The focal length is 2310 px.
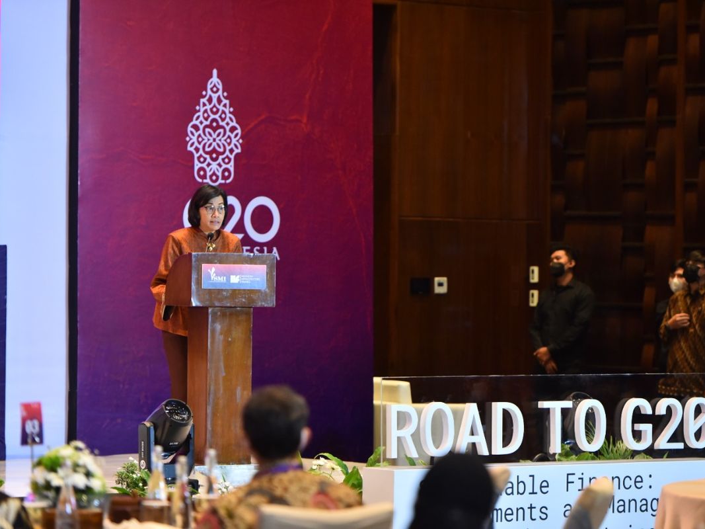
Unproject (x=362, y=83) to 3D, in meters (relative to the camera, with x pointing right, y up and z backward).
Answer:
(0.07, 1.28, -16.31)

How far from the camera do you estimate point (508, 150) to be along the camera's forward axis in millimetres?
18118

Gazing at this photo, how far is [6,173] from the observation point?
1397cm

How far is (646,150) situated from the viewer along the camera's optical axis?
57.0 ft

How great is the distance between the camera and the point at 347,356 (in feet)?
53.8

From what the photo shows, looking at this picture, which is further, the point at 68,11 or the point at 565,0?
the point at 565,0

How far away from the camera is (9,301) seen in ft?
46.0

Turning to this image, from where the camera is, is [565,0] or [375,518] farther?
[565,0]

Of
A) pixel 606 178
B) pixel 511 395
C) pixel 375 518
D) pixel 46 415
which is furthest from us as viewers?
pixel 606 178

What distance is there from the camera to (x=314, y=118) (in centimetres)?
1596

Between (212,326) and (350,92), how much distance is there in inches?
212

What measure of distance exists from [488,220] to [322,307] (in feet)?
7.68

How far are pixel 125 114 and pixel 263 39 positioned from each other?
4.60 feet

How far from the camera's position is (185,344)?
11.9 m

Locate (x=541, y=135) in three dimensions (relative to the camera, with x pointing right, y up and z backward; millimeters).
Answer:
(1499, 1024, -18292)

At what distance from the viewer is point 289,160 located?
51.9 feet

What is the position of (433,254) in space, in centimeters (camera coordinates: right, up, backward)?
(62, 8, -1768)

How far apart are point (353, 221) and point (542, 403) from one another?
246 inches

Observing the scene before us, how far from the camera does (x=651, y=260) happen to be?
17.2 metres

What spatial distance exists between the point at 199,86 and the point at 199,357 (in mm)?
4252

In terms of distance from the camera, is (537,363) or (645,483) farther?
(537,363)

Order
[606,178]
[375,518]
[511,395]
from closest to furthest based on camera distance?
1. [375,518]
2. [511,395]
3. [606,178]

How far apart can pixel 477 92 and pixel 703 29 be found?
6.77 ft
